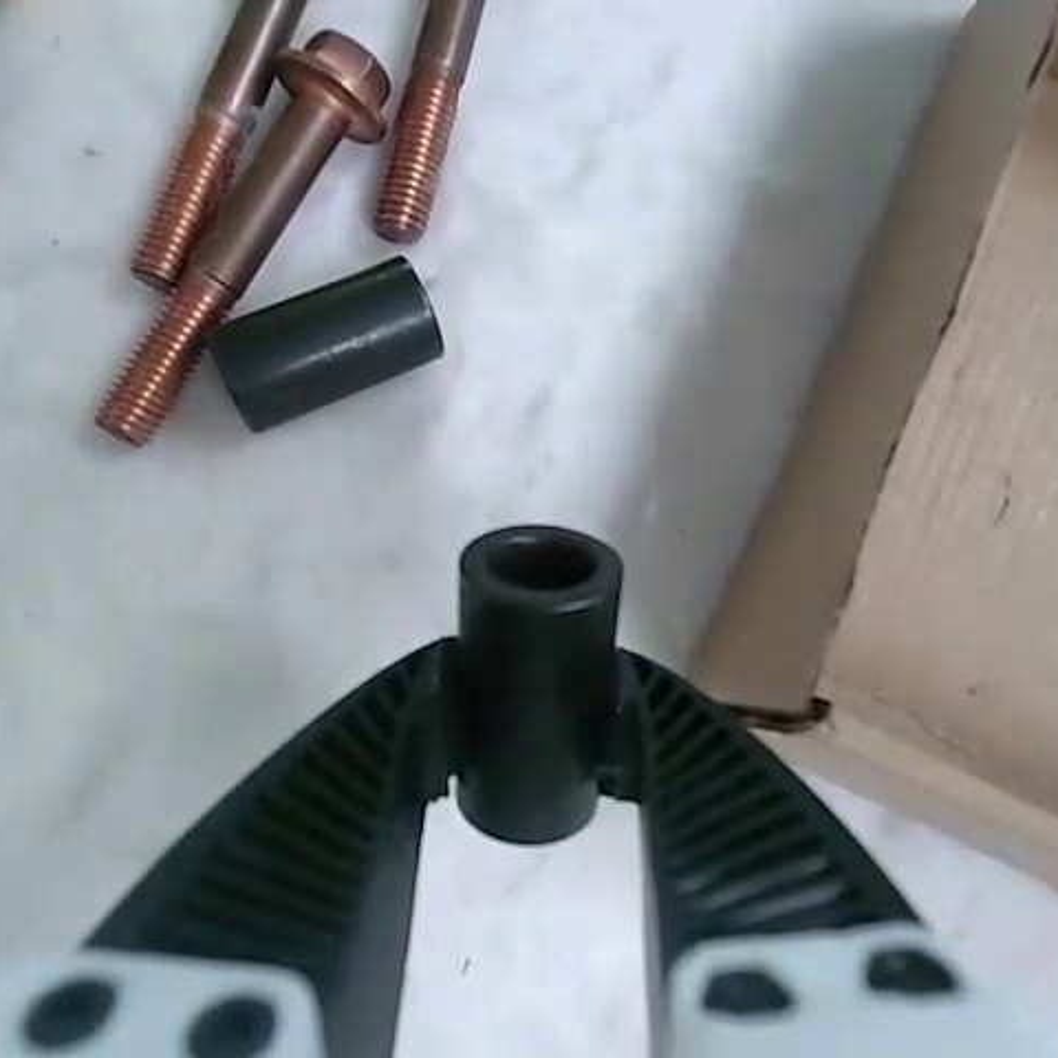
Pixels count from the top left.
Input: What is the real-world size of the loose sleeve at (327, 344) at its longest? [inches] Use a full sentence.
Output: The longest visible dimension of the loose sleeve at (327, 344) is 1.4 inches.
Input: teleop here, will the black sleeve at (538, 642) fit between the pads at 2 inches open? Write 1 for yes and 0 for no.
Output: 1
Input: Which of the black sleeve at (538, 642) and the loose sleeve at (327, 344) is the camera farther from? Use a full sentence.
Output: Of the black sleeve at (538, 642) and the loose sleeve at (327, 344), the camera is farther from the loose sleeve.
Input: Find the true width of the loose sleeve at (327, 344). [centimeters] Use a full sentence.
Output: The loose sleeve at (327, 344) is roughly 1.7 centimeters across.
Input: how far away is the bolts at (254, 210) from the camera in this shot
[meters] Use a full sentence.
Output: The bolts at (254, 210) is at a depth of 0.166 meters.
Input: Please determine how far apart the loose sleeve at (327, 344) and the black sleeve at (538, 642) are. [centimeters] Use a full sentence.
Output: The 3D distance between the loose sleeve at (327, 344) and the black sleeve at (538, 642) comes to 7.4 centimeters.
